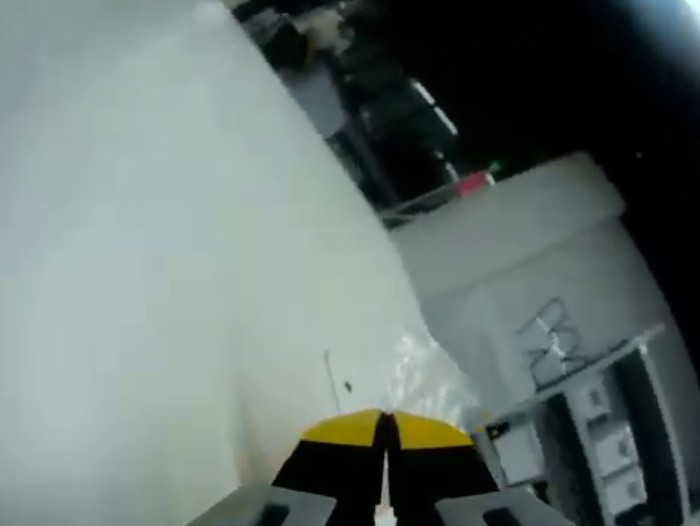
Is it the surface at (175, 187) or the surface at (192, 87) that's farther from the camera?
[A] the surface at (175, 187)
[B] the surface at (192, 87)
[B]

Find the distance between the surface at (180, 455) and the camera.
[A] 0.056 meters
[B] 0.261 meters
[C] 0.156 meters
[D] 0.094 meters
[D]

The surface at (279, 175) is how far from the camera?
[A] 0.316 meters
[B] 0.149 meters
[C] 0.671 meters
[A]

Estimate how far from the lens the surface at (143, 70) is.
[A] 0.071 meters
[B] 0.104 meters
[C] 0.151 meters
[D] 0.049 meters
[C]

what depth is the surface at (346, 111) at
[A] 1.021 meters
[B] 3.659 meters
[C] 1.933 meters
[C]

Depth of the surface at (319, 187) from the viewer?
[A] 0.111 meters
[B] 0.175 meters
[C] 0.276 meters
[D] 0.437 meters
[D]

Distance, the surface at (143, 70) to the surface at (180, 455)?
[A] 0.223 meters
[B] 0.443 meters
[A]

